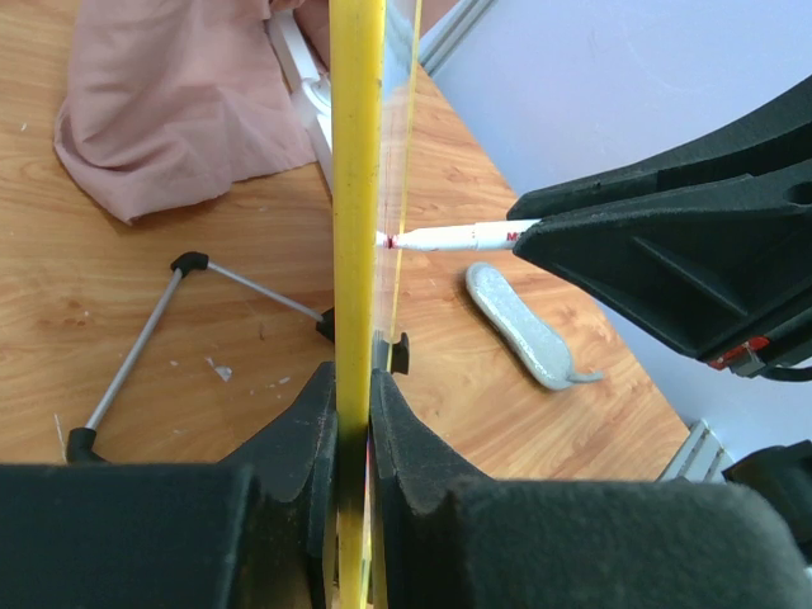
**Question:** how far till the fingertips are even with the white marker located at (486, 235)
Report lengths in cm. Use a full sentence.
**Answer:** The remaining forward travel before the fingers are even with the white marker located at (486, 235) is 5.8 centimeters.

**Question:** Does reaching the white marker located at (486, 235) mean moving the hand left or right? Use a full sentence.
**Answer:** From the hand's current position, the white marker located at (486, 235) is to the right.

